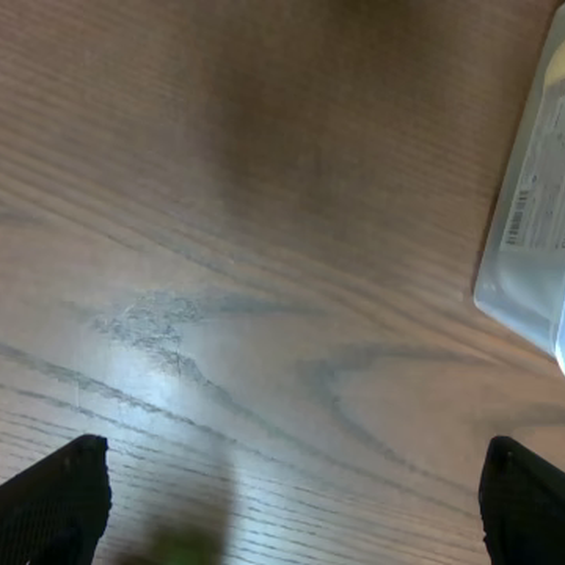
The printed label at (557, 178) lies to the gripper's right.
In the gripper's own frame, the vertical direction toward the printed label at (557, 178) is up.
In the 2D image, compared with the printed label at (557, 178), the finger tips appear lower.
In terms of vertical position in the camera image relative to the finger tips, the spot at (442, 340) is further up.
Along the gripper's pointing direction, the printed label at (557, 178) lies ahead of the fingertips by 13.0 cm.
